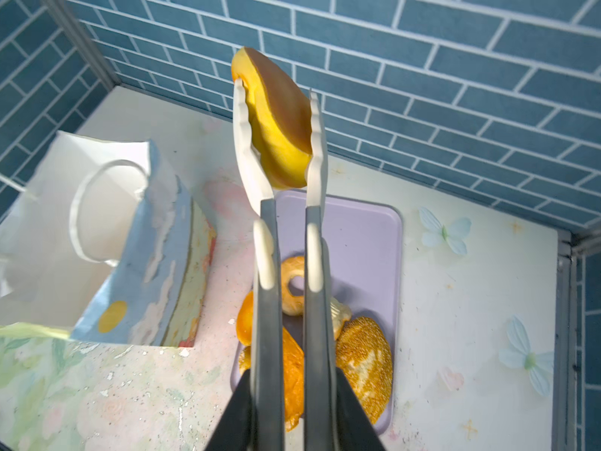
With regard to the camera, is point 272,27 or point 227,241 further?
point 227,241

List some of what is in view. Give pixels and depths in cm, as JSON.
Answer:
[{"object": "flat lilac tray", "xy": [363, 234], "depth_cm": 52.5}, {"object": "golden bun", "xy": [278, 125], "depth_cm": 12.7}]

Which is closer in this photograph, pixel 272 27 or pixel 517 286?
pixel 272 27

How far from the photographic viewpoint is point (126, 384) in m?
0.416

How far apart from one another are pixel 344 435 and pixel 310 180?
8.9cm

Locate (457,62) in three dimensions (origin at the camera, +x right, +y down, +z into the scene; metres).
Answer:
(0.219, -0.213, 0.377)

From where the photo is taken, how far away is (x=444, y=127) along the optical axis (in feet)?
1.523

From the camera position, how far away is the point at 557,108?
377 mm

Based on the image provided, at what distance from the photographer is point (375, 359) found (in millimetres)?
386

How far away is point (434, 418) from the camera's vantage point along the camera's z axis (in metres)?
0.408

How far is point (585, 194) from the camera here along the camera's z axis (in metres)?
0.469

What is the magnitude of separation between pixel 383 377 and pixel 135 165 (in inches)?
16.96

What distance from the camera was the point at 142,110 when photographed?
2.160 ft

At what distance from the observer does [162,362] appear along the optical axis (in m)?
0.430

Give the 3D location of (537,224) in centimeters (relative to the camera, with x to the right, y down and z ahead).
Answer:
(50.2, -0.2, 56.2)

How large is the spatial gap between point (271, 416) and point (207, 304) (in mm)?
449

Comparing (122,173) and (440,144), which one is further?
(440,144)

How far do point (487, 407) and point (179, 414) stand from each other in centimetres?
50.7
